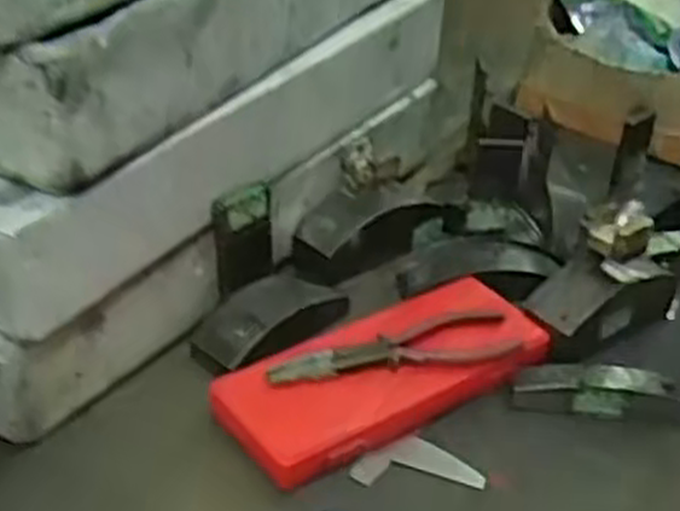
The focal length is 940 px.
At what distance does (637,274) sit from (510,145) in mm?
152

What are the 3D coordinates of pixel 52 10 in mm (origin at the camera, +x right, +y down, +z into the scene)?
(-154, -130, 535)

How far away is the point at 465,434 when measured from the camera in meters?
0.669

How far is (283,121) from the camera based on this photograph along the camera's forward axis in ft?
2.507

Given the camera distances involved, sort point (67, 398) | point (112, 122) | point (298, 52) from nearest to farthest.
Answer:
point (112, 122), point (67, 398), point (298, 52)

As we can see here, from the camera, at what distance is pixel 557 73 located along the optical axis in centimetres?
100.1

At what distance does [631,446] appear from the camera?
2.235ft

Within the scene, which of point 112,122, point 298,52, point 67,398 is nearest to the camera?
point 112,122

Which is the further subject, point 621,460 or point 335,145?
point 335,145

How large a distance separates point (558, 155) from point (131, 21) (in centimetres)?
60.5

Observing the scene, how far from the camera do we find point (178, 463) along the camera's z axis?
0.634 metres

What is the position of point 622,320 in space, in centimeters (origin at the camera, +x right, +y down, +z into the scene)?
(23.2, 5.4, 76.6)

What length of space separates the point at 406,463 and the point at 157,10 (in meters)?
0.333

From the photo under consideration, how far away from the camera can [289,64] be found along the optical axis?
75.5 centimetres

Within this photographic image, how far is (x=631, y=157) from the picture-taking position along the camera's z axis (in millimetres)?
926

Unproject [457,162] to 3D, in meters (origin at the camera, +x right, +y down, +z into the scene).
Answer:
(0.123, -0.095, 1.005)

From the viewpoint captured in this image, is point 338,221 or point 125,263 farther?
point 338,221

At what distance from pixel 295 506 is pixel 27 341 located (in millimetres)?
198

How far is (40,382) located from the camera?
2.078 feet

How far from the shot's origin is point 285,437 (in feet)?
2.061

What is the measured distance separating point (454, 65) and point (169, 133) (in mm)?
634

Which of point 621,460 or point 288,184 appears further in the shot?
point 288,184

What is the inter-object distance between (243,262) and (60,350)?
0.170m
